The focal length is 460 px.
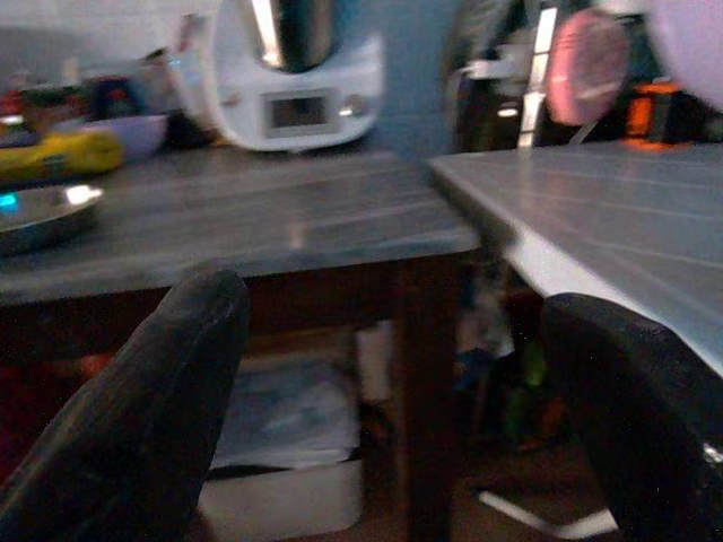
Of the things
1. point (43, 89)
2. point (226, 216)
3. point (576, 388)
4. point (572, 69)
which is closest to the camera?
point (576, 388)

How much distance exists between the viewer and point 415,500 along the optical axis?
0.566 m

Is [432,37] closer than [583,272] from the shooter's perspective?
No

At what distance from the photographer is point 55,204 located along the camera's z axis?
493 mm

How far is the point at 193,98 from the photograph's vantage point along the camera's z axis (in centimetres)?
88.9

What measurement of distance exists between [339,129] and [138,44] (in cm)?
51.2

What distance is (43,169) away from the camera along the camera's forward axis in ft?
2.114

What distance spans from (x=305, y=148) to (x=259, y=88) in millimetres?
130

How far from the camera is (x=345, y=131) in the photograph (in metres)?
0.717

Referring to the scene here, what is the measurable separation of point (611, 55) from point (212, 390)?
74.9 cm

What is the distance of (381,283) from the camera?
411 mm

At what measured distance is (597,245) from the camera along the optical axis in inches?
13.99

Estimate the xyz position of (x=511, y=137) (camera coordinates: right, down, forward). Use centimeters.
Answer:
(24.5, -22.2, 77.0)

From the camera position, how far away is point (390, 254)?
0.386 m

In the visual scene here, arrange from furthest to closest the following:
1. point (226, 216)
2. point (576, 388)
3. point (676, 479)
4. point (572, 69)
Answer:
point (572, 69)
point (226, 216)
point (576, 388)
point (676, 479)

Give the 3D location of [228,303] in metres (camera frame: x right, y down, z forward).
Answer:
(-0.026, 0.007, 0.086)

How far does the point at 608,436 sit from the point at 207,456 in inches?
2.72

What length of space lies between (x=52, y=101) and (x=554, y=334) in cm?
97.3

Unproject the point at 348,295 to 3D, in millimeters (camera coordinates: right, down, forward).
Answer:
(-16, 24, 416)

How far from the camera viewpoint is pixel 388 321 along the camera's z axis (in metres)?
0.452

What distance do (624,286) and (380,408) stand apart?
28.10 inches

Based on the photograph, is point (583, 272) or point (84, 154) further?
point (84, 154)
